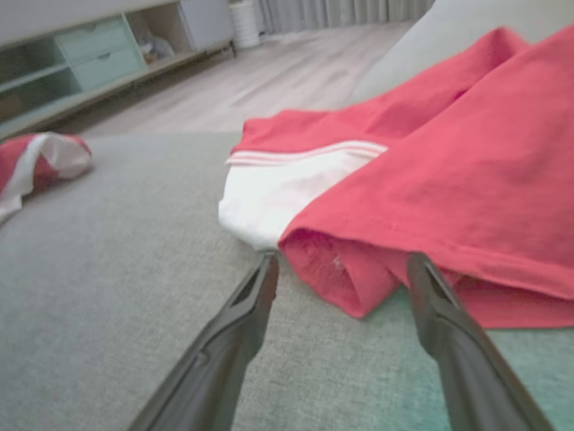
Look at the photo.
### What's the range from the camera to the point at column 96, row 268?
20.8 cm

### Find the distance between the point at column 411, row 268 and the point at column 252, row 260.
9.8 cm

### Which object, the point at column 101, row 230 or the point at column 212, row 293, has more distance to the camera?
the point at column 101, row 230

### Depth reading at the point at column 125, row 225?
24.0 cm

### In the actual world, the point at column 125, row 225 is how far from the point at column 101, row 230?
1.9 cm

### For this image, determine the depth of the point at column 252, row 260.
17.4 cm

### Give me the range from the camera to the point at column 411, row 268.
9.5 cm

